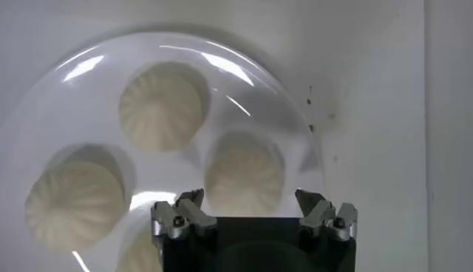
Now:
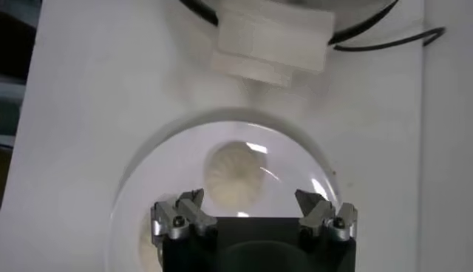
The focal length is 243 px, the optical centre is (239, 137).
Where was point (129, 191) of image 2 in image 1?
[11, 140]
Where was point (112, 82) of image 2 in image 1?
out of view
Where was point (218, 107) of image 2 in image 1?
[135, 24]
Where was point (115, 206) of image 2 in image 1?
out of view
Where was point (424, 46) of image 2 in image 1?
out of view
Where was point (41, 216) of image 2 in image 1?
out of view
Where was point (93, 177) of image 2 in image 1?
out of view
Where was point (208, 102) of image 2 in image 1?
[120, 18]
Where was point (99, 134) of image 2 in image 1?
out of view
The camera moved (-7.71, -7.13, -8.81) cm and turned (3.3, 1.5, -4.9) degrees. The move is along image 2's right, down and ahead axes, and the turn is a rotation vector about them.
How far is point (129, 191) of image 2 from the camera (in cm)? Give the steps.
Same point in image 1: (11, 140)
Lens distortion: small
Corrected for the turn = (11, 140) rotated by (-3.3, -1.5, 4.9) degrees = (-1, 134)
Parallax in x = -1 - 129 = -130 px
Pixels from centre = -1 - 239 = -240 px
Depth = (focal length * move right - pixels from centre * move ahead) / parallax = (243 * (-7.71) - (-240) * (-8.81)) / (-130) = (-1873.53 - 2114.4) / (-130) = -3987.93 / (-130) = 30.7 cm
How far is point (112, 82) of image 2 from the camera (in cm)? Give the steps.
Same point in image 1: out of view, so can't triangulate
Depth ≈ 33.0 cm
